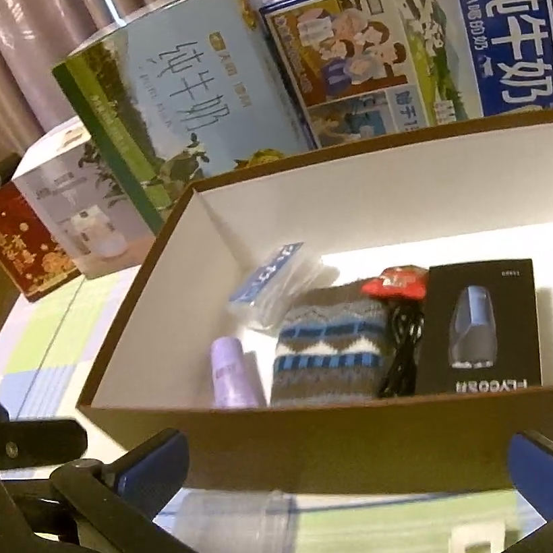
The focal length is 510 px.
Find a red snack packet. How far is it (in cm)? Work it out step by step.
Pixel: (408, 282)
Endpoints: (366, 280), (426, 283)
Apparent size = √((426 - 366)² + (283 - 280)²) = 60 px
Real size ≈ 4.7 cm
Depth = focal length × real size / apparent size = 510 × 4.7 / 60 = 40.0 cm
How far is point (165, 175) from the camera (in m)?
0.505
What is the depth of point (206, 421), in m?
0.258
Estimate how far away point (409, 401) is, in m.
0.219
